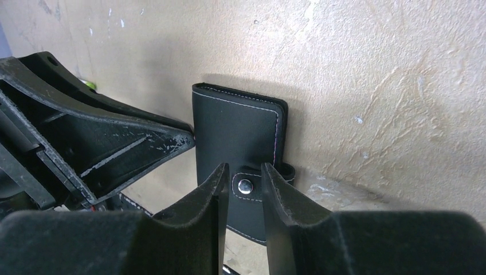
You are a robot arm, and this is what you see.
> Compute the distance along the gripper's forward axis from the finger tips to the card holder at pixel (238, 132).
About 22 millimetres.
